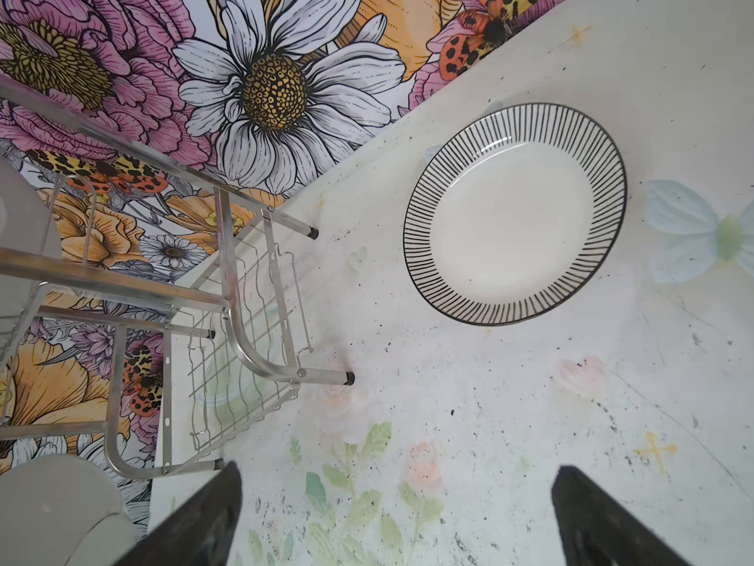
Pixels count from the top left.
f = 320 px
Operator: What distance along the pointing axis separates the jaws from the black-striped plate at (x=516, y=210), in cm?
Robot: 26.5 centimetres
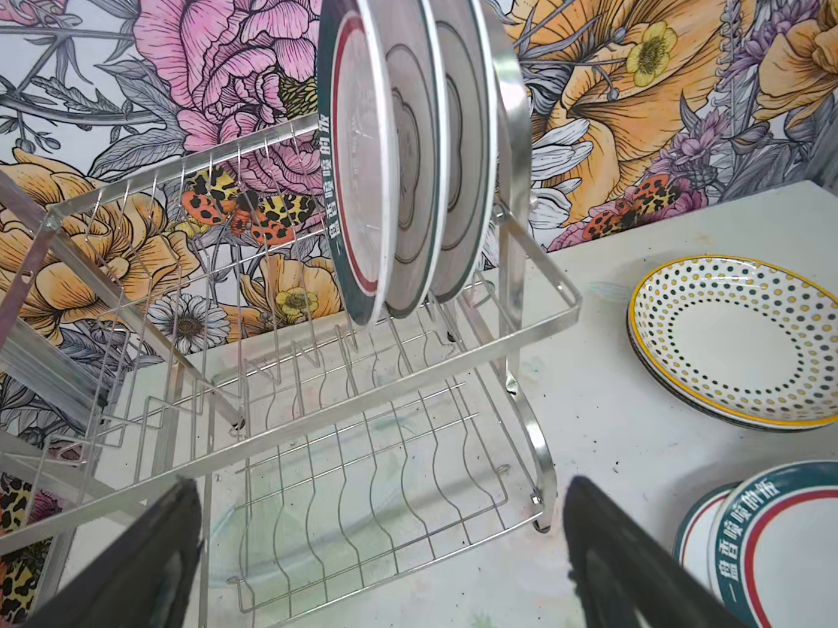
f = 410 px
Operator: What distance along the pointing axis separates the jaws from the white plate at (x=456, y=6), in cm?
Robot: 12.2 centimetres
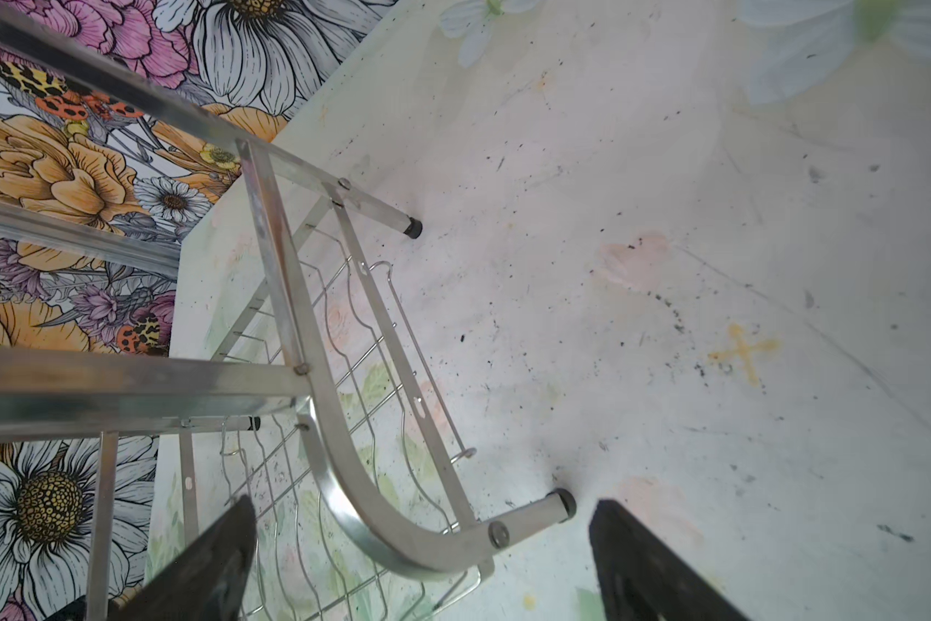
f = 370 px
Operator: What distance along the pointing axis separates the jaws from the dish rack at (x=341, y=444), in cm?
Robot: 3.5 centimetres
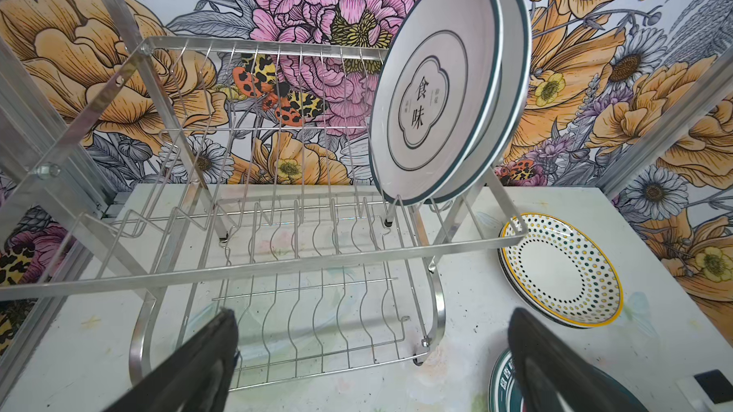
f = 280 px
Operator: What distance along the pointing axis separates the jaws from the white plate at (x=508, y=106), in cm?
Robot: 10.0 centimetres
